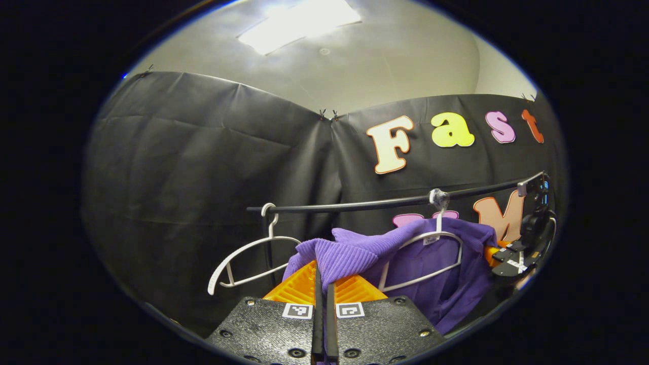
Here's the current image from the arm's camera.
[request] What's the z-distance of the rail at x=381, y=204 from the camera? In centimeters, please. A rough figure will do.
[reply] Roughly 27 cm.
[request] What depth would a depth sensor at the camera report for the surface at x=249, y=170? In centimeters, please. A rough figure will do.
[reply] Roughly 55 cm.
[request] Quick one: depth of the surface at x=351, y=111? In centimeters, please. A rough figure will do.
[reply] Roughly 110 cm.
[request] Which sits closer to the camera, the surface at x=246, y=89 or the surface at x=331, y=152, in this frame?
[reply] The surface at x=246, y=89.
